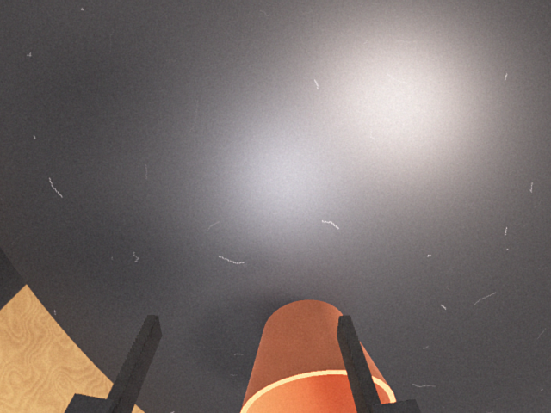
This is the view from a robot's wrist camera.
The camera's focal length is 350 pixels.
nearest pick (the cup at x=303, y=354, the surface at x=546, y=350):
cup at x=303, y=354
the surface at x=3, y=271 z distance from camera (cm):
33.8
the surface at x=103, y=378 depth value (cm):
63.1
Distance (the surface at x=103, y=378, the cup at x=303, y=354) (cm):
67.2
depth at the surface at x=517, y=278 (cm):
24.5
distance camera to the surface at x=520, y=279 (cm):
24.5
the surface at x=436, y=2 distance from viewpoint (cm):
17.5
